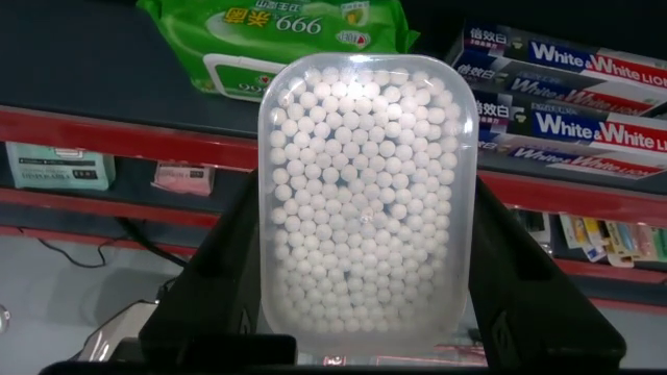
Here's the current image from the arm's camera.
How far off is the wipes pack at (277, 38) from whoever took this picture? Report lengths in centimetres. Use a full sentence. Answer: The image puts the wipes pack at (277, 38) at a depth of 27.0 cm.
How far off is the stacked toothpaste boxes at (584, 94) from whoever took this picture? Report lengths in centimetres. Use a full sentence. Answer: The image puts the stacked toothpaste boxes at (584, 94) at a depth of 36.5 cm.
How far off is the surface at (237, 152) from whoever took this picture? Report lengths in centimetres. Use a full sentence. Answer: The image puts the surface at (237, 152) at a depth of 35.6 cm.
